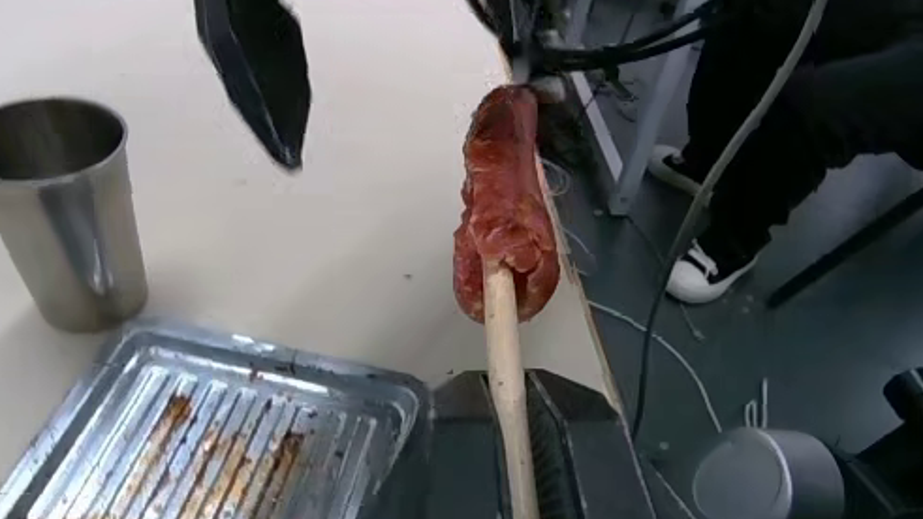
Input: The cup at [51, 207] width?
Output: 6.0 cm.
